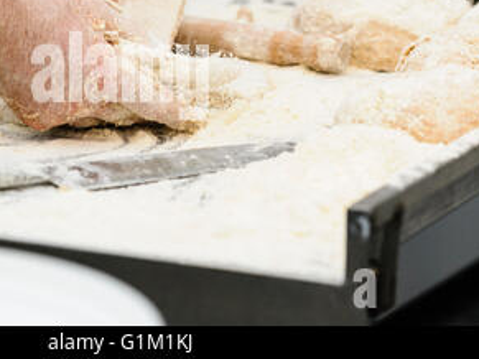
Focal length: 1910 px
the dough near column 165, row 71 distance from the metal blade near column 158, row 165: 0.15 m.
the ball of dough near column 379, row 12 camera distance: 1.77 m.
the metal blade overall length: 0.19 m.
